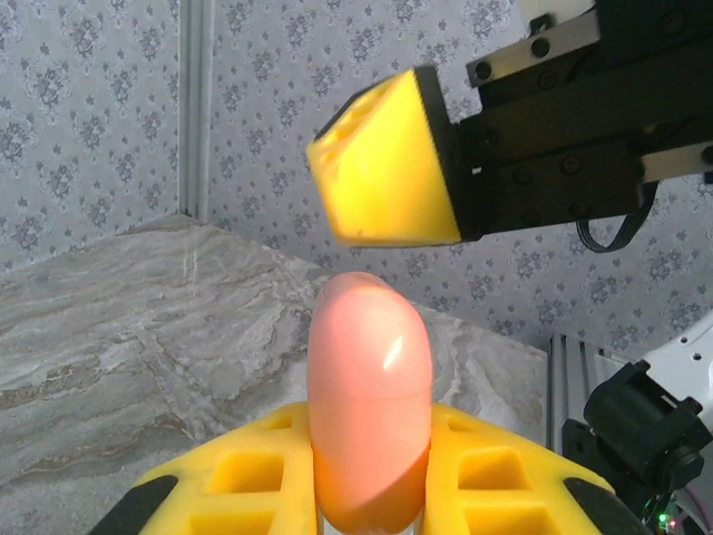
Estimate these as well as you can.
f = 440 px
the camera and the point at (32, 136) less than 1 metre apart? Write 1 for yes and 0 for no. 1
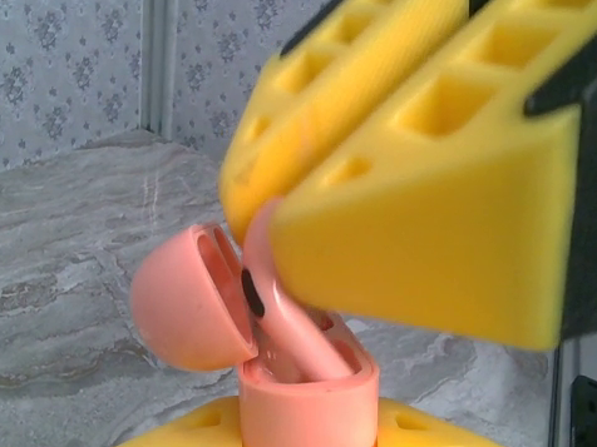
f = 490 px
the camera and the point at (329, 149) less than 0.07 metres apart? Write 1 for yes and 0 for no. 0
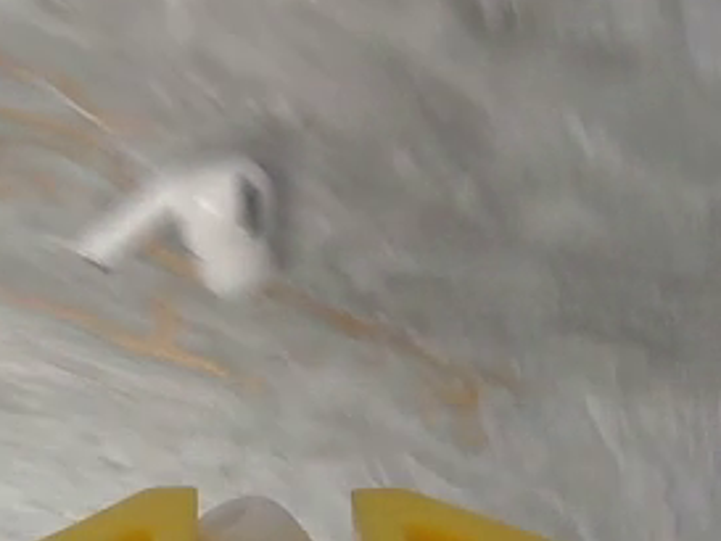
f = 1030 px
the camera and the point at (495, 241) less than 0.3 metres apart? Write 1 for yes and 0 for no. 1
